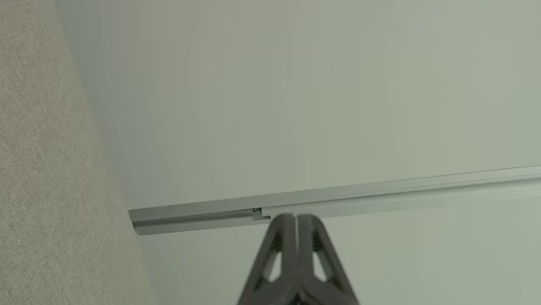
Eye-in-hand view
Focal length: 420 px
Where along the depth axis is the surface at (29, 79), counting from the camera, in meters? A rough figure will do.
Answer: 0.30 m.
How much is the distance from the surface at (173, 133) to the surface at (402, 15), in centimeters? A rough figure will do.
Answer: 41 cm.
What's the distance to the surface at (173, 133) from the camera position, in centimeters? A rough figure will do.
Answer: 71 cm.
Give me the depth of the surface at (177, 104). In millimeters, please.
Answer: 690 mm.
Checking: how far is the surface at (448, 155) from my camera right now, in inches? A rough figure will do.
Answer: 29 in.
